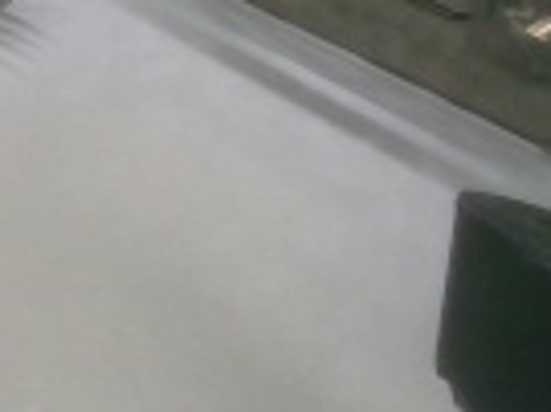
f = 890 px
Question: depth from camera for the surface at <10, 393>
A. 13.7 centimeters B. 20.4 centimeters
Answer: B

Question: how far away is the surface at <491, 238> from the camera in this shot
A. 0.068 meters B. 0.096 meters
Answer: B

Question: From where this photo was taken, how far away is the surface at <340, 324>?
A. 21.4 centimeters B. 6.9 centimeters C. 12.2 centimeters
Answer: A

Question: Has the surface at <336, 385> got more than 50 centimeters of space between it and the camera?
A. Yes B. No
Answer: B

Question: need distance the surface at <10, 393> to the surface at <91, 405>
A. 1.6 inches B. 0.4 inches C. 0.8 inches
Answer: C

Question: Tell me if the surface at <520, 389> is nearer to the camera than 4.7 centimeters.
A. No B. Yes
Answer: A

